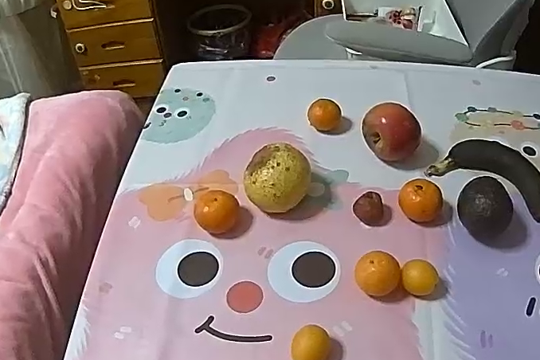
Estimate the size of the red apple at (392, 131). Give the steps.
Real span ≈ 6.5 cm
Edges: (375, 106), (408, 156)
Apparent span = √((408 - 375)² + (156 - 106)²) = 60 px
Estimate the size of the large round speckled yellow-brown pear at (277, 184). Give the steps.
Real span ≈ 6.9 cm
Edges: (277, 143), (277, 213)
Apparent span = 213 - 143 = 70 px
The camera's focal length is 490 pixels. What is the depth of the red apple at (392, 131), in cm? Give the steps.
Depth = focal length · real span / apparent span = 490 · 6.5 / 60 = 53.1 cm
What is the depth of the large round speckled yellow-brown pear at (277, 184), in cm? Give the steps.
Depth = focal length · real span / apparent span = 490 · 6.9 / 70 = 48.3 cm
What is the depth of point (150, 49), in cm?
142.6
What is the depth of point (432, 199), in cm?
47.7
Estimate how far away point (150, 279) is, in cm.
46.1
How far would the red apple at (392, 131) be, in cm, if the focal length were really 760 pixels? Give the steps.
Depth = focal length · real span / apparent span = 760 · 6.5 / 60 = 82.3 cm
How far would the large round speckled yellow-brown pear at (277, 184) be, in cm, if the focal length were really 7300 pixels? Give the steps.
Depth = focal length · real span / apparent span = 7300 · 6.9 / 70 = 719.6 cm
